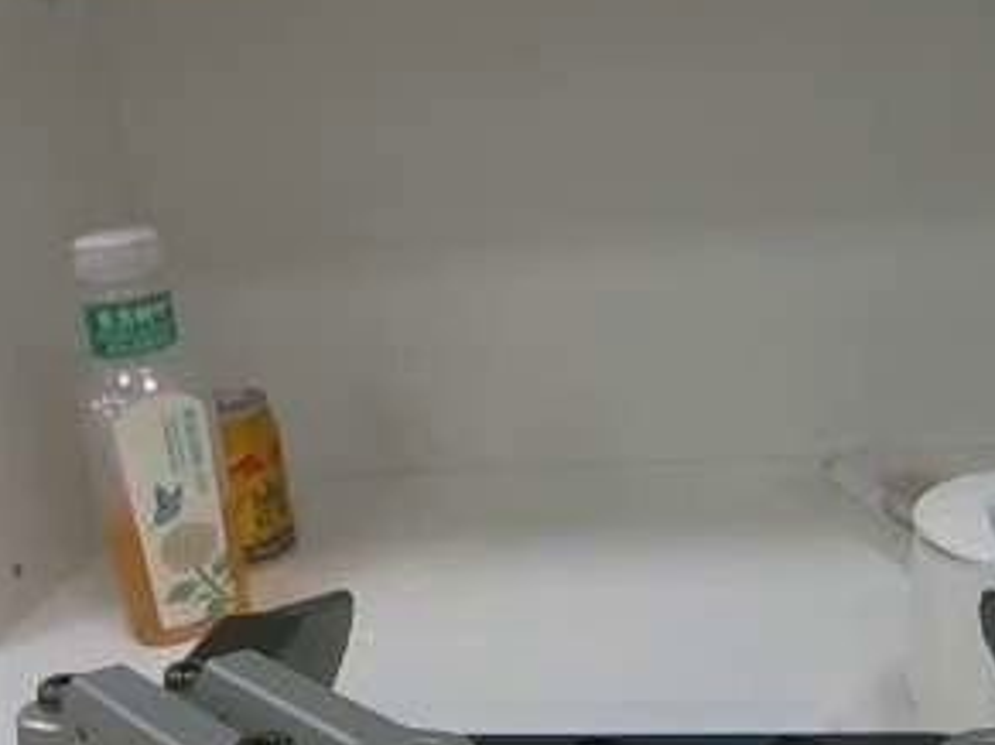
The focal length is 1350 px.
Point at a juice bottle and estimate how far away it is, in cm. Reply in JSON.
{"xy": [152, 425], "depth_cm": 64.0}
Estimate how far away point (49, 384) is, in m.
0.752
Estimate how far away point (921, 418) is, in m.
0.811
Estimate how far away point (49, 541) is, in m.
0.743
